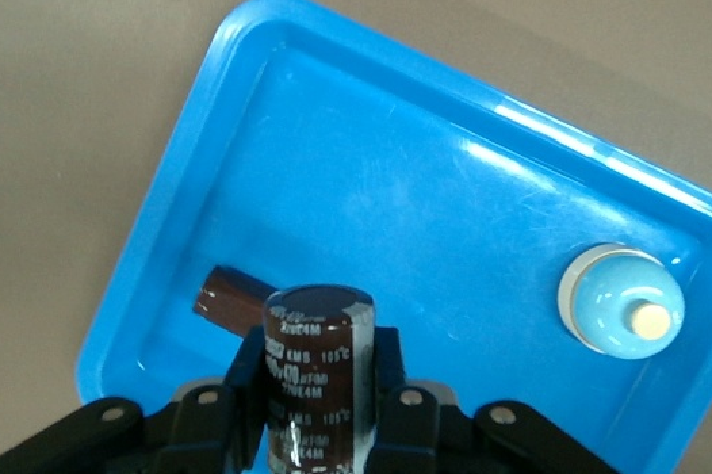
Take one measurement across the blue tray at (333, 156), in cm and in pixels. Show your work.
Physical size ≈ 32.5 cm
Edge pixels: (153, 182), (701, 416)
Size in pixels = √((701 - 153)² + (416 - 182)²) = 596 px
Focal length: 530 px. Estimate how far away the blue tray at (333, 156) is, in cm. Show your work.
Depth = focal length × physical size / size in pixels = 530 × 32.5 / 596 = 28.9 cm
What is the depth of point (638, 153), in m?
0.306
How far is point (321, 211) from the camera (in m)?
0.309
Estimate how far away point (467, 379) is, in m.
0.318
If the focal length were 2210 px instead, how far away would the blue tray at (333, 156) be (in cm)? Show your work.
Depth = focal length × physical size / size in pixels = 2210 × 32.5 / 596 = 120.5 cm
